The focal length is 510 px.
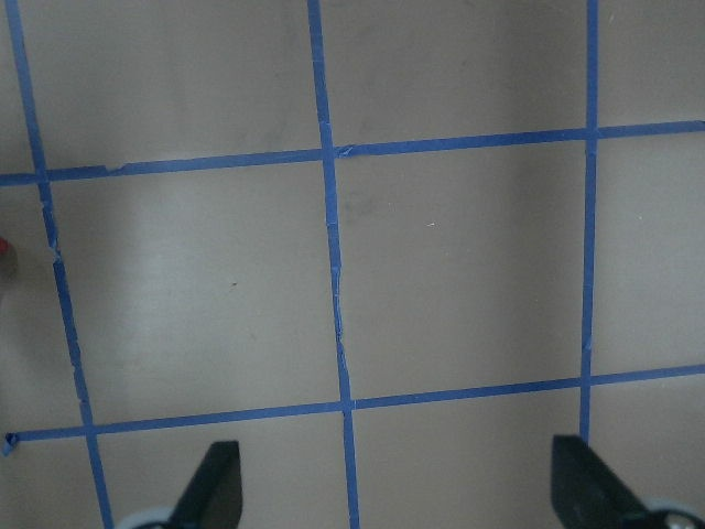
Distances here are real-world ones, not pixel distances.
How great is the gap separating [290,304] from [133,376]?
0.160 meters

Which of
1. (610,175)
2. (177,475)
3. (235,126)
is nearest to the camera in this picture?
(235,126)

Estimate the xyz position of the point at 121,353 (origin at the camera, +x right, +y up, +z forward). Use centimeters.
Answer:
(-21.3, -8.0, 46.8)

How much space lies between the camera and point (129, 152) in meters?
0.434

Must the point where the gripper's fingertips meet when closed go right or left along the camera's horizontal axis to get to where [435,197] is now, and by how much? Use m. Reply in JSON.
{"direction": "right", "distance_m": 0.061}

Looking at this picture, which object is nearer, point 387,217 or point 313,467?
point 387,217

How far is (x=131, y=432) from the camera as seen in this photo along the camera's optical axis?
19.11 inches

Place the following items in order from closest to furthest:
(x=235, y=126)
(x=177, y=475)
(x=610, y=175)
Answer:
(x=235, y=126) < (x=610, y=175) < (x=177, y=475)

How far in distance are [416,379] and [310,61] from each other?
0.305 m

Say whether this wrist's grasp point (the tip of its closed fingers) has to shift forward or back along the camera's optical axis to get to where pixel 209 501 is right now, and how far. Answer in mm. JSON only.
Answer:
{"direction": "back", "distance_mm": 44}

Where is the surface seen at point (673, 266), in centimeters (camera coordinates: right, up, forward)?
(30.5, 0.0, 48.7)

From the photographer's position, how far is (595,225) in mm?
474

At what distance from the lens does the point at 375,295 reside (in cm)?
47.4

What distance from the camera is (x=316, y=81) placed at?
1.418 feet

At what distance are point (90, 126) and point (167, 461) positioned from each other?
316mm

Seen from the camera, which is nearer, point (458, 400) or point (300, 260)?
point (300, 260)

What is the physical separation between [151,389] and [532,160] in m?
0.408

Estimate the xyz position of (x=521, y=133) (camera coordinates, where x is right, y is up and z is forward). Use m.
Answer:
(0.148, 0.117, 0.453)

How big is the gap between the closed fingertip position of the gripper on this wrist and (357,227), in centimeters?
31.4

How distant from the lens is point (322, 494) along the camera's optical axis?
0.513 meters

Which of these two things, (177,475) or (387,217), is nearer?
(387,217)

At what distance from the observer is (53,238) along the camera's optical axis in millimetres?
442

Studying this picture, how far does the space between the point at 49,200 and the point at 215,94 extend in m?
0.169

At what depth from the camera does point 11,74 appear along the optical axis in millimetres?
414

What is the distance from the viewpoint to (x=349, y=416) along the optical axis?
498mm

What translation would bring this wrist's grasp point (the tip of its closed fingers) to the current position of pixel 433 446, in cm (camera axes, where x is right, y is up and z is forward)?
(6.7, -12.2, 35.0)

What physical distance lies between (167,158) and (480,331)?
1.062 ft
